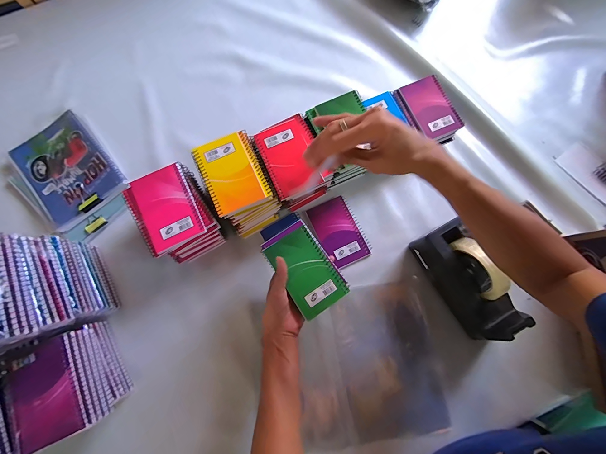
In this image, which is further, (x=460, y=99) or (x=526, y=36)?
(x=526, y=36)

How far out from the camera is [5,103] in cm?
59.8

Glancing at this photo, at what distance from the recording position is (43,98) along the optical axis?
1.983 ft

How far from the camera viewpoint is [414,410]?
459 mm

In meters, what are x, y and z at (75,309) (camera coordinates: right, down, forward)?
(-0.341, 0.123, 0.401)

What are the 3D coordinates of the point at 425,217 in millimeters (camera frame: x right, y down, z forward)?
(243, -19, 531)

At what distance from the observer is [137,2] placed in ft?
2.20

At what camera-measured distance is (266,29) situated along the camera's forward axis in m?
0.65

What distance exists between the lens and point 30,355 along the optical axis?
1.214ft

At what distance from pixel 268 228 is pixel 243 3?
0.58m

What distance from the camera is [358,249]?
1.718ft

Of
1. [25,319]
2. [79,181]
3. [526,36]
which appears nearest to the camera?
[25,319]

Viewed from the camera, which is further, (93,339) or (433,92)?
(433,92)

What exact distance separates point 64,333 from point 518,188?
849mm

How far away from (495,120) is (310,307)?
0.56 metres

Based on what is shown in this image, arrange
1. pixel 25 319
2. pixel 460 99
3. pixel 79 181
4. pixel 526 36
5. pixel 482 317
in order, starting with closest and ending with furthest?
pixel 25 319 → pixel 482 317 → pixel 79 181 → pixel 460 99 → pixel 526 36

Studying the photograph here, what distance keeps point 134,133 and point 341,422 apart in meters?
0.70

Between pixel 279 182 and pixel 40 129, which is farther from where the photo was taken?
pixel 40 129

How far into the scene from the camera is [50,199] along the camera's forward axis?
53.2 centimetres

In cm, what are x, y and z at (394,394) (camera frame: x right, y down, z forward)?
(16.1, 29.5, 46.9)

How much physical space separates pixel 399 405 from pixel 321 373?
0.14 m

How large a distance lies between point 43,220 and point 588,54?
122.3 cm

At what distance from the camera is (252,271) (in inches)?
20.47
